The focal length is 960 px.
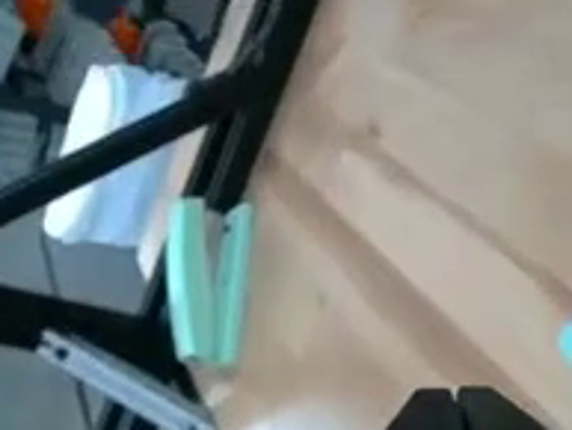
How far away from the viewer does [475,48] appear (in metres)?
0.498

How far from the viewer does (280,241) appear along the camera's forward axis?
2.145ft

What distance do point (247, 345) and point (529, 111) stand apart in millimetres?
292

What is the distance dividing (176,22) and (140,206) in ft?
4.766

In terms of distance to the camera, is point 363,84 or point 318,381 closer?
point 318,381

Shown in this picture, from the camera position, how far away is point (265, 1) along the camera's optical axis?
729 millimetres

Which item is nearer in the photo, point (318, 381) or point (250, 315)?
point (318, 381)

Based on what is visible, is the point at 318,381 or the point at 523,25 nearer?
the point at 523,25

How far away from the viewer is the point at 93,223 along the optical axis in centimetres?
229.6

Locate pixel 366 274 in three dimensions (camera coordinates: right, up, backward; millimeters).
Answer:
(46, -34, -540)

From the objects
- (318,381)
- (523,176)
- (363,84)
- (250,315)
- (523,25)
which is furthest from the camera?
(250,315)

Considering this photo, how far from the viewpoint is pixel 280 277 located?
2.096 ft

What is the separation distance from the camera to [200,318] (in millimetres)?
665

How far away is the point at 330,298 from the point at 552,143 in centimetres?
19.2

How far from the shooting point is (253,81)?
705 mm

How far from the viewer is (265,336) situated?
2.084 ft

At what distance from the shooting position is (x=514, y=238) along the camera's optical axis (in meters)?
0.430

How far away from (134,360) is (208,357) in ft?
0.310

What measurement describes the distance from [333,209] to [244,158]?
14.6cm

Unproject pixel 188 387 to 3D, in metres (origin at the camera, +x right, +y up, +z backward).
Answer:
(-0.073, -0.132, -0.734)

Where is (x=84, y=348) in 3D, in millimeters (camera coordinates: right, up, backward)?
(-146, -98, -709)

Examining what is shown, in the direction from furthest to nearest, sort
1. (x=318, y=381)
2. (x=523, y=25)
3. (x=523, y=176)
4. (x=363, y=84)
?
(x=363, y=84) > (x=318, y=381) > (x=523, y=25) > (x=523, y=176)

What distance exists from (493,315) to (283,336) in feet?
0.688
